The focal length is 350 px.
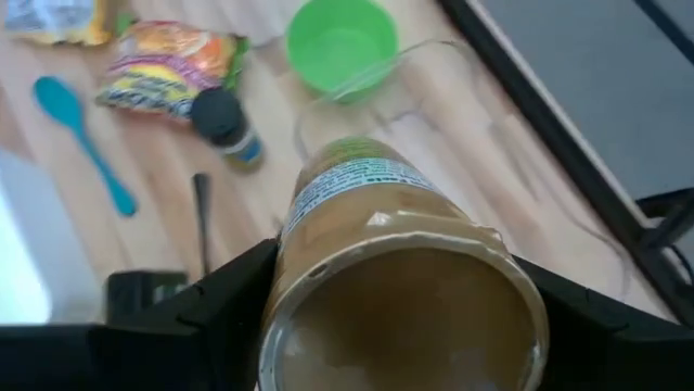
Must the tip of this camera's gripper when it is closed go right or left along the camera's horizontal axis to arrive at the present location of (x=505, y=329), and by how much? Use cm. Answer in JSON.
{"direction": "right", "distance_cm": 2.4}

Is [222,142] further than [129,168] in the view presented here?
No

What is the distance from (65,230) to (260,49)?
0.917 feet

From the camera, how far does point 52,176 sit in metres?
0.37

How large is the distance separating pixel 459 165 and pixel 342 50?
0.624 feet

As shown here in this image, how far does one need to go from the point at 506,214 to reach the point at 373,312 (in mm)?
340

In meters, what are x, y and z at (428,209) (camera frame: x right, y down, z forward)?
(0.018, 0.003, 0.077)

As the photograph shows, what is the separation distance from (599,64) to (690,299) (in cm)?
150.8

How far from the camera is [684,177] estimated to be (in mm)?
1381

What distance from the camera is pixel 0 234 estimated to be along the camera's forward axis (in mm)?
272

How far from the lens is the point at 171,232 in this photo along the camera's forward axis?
1.180 ft

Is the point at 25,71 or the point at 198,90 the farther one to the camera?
the point at 25,71

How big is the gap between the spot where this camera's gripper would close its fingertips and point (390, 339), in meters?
0.03

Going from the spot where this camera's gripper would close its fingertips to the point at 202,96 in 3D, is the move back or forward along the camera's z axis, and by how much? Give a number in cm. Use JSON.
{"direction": "forward", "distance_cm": 17.3}

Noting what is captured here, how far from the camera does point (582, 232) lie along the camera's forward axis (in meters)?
0.38

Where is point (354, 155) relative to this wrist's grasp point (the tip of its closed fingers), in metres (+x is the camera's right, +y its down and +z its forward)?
(-0.008, -0.033, 0.015)

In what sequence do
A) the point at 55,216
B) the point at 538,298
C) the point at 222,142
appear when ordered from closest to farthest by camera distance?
the point at 538,298
the point at 222,142
the point at 55,216

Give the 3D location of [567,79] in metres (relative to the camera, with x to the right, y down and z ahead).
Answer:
(0.929, -0.494, 1.459)

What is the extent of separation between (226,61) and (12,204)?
0.23 meters

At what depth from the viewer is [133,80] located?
0.35m

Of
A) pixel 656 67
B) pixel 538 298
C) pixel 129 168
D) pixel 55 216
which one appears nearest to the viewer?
pixel 538 298

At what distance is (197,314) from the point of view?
0.201 feet

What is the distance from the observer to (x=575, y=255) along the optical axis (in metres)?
0.37

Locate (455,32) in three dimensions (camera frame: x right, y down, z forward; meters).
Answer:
(0.134, -0.203, 0.428)

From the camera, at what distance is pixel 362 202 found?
81 mm

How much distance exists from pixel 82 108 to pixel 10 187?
0.432ft
